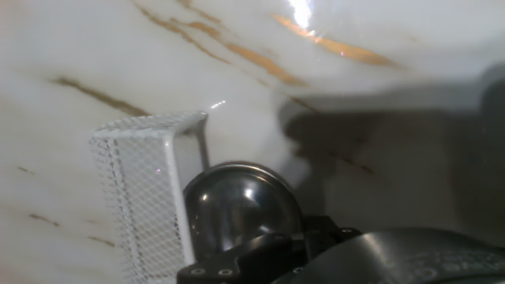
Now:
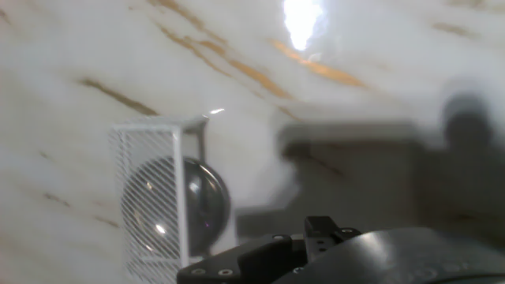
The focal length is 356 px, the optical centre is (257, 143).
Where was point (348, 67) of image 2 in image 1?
[369, 41]
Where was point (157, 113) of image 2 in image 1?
[146, 113]
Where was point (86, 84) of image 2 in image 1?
[62, 84]
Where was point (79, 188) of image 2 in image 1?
[66, 205]
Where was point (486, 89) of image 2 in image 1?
out of view
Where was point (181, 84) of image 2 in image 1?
[170, 76]
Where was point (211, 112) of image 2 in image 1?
[209, 107]
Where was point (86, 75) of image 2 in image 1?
[60, 74]
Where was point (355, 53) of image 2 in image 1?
[377, 23]
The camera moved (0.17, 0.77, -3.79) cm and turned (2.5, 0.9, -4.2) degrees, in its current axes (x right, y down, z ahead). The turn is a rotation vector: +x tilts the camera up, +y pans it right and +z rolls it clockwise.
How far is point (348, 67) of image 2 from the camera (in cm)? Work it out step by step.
Same point in image 1: (369, 41)
Lens distortion: small
Corrected for the turn = (369, 41) rotated by (-2.5, -0.9, 4.2) degrees = (368, 66)
Parallax in x = 368 - 348 = 20 px
Pixels from centre = 368 - 257 = 111 px
Depth = (focal length * move right - pixels from centre * move ahead) / parallax = (356 * 0.17 - 111 * (-3.79)) / 20 = (60.52 - (-420.69)) / 20 = 481.21 / 20 = 24.1 cm
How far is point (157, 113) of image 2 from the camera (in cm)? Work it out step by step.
Same point in image 1: (146, 113)
Lens distortion: small
Corrected for the turn = (146, 113) rotated by (-2.5, -0.9, 4.2) degrees = (142, 120)
Parallax in x = 142 - 157 = -15 px
Pixels from centre = 142 - 257 = -115 px
Depth = (focal length * move right - pixels from centre * move ahead) / parallax = (356 * 0.17 - (-115) * (-3.79)) / (-15) = (60.52 - 435.85) / (-15) = -375.33 / (-15) = 25.0 cm
